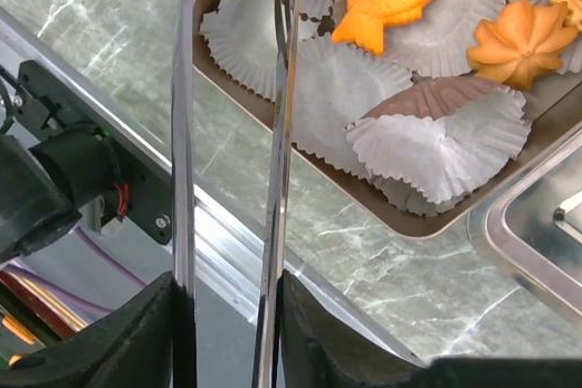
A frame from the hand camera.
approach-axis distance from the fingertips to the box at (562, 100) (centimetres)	11.5
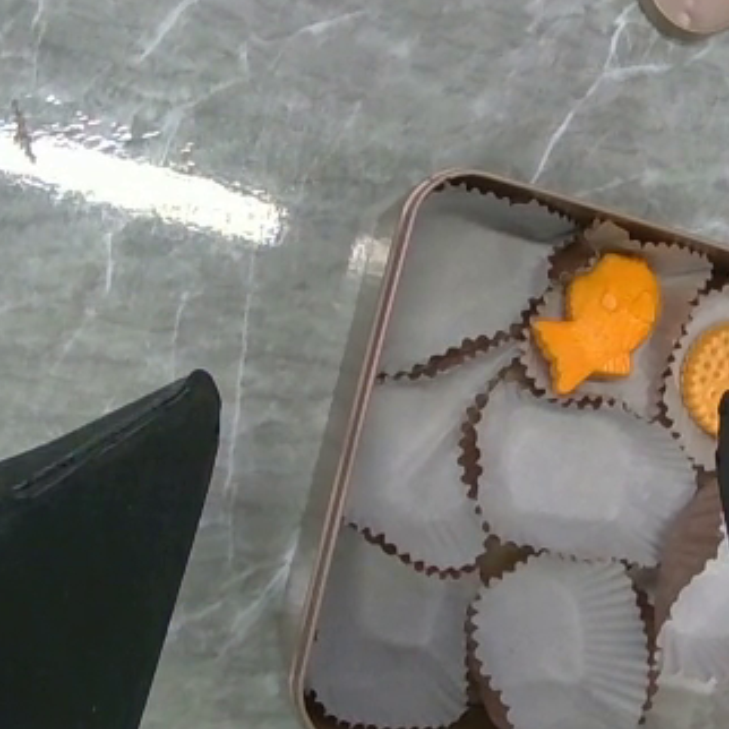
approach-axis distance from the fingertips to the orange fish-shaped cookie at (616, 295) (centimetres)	13.3
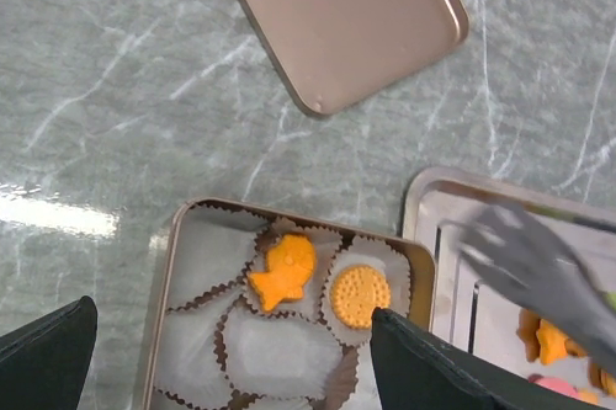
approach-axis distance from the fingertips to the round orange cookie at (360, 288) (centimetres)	13.1
